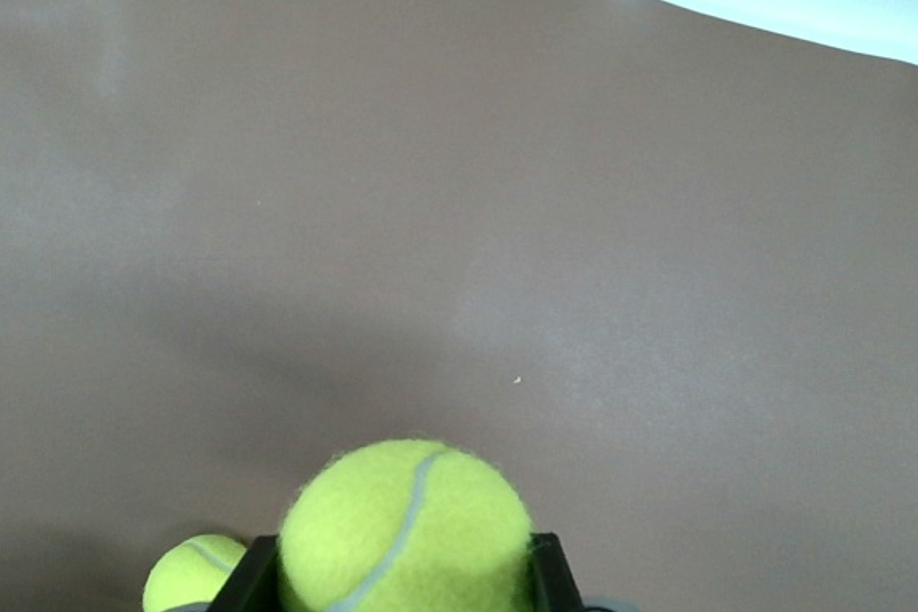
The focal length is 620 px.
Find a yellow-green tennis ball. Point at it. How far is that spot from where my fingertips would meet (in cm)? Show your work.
Where the fingertips would meet: pixel (406, 563), depth ~ 16.4 cm
Yellow-green tennis ball: pixel (406, 606), depth ~ 12.3 cm
Ahead = object depth - fingertip depth = 12.3 - 16.4 = -4.1 cm
Right of the fingertips ~ 0.3 cm
Down from the fingertips ~ -0.6 cm
Straight-line distance = sqrt(ahead**2 + right**2 + down**2) = sqrt((-4.1)**2 + 0.3**2 + (-0.6)**2) = 4.2 cm
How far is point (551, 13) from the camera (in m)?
0.407
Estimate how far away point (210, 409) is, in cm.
41.5
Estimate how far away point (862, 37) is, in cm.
39.4
